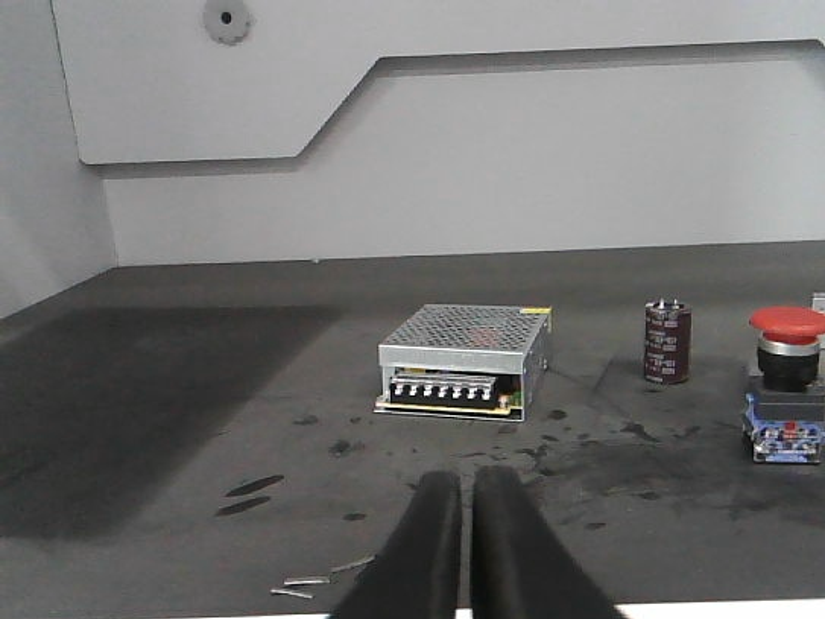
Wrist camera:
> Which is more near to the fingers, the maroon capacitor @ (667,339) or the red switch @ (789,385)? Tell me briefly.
Go with the red switch.
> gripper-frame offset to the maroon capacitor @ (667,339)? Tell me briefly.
Move 139 mm right, 118 mm down and 361 mm forward.
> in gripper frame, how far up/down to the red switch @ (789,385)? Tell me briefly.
Shift 96 mm down.
